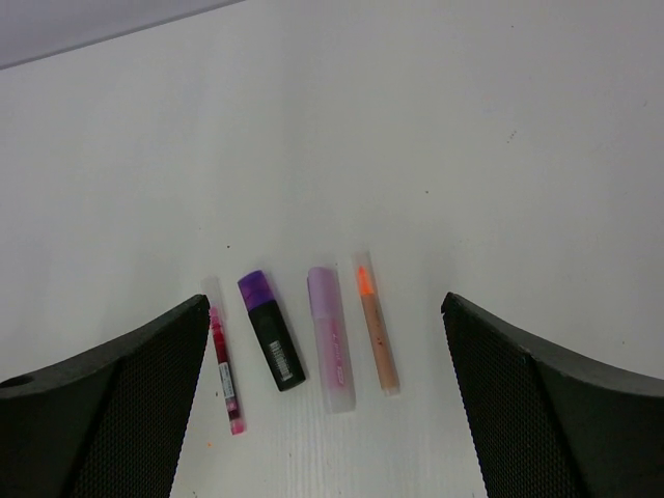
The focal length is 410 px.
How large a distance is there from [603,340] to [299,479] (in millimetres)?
242

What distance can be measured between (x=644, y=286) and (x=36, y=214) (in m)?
0.627

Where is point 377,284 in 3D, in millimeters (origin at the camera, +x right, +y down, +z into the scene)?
(39, 29, 342)

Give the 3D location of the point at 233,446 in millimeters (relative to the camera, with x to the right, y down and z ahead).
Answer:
(-78, 159, 326)

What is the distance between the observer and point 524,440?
8.9cm

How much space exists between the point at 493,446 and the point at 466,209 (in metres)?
0.264

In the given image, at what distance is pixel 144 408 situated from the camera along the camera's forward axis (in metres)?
0.098

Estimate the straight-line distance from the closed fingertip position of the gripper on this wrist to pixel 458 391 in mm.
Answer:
194

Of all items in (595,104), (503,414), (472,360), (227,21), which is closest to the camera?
(503,414)

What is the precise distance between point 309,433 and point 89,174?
408 millimetres

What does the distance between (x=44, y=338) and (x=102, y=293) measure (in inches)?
3.09

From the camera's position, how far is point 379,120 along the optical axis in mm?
404

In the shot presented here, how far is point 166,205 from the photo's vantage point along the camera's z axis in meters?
0.441

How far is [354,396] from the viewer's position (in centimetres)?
31.3

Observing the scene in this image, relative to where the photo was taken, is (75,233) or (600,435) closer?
(600,435)

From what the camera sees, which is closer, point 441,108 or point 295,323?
point 295,323

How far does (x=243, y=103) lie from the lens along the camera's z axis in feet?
1.534

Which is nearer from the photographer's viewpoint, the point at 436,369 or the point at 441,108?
the point at 436,369

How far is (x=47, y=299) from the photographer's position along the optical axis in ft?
1.444

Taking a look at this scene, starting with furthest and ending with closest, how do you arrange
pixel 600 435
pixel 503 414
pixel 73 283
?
1. pixel 73 283
2. pixel 503 414
3. pixel 600 435

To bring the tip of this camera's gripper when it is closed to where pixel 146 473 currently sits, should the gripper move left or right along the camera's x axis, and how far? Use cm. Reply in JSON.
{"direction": "left", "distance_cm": 4.3}

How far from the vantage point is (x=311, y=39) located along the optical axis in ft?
1.563

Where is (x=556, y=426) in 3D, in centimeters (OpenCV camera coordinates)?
(4.3, 3.4, 7.6)

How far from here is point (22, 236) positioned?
0.489m

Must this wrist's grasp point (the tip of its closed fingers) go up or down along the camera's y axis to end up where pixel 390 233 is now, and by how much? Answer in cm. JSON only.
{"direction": "up", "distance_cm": 3.5}

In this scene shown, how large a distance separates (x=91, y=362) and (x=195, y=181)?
1.248 feet

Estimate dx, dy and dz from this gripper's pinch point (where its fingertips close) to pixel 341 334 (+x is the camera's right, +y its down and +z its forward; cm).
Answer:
(1.1, 4.8, 18.0)
